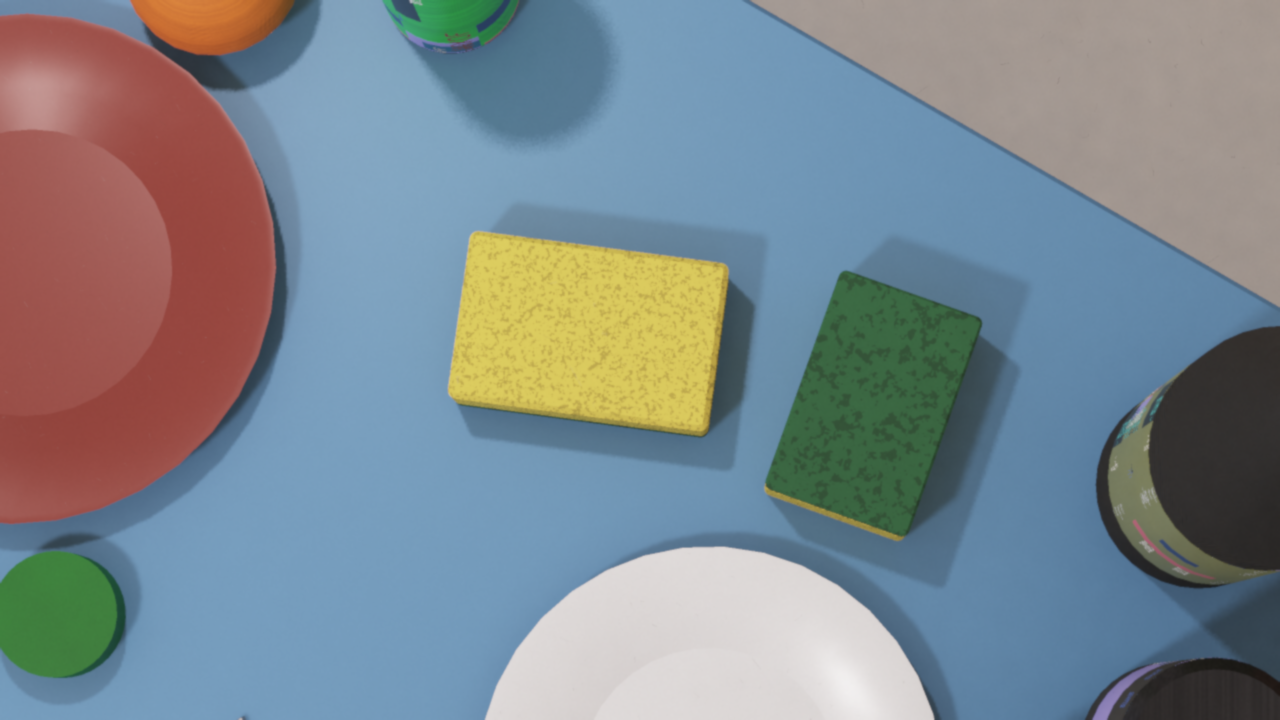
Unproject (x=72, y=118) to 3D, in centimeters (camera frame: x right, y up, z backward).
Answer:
(-21.6, 9.2, -119.8)

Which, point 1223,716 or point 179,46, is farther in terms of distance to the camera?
point 179,46

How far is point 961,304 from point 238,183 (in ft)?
0.906

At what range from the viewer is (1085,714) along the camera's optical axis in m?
1.169

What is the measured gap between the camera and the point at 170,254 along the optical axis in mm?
1194

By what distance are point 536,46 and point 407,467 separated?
168mm

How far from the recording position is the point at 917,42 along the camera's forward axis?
2027 millimetres

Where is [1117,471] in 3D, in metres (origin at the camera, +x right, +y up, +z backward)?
(0.169, -0.039, -1.110)

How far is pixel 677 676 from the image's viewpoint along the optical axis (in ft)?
3.840

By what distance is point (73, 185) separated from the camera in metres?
1.198

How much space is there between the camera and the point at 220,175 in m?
1.185

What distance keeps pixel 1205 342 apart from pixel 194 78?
0.393 metres

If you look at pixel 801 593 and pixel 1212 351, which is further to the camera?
pixel 801 593

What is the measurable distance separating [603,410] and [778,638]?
10.7 cm

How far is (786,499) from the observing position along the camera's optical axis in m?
1.168

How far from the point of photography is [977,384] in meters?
1.183
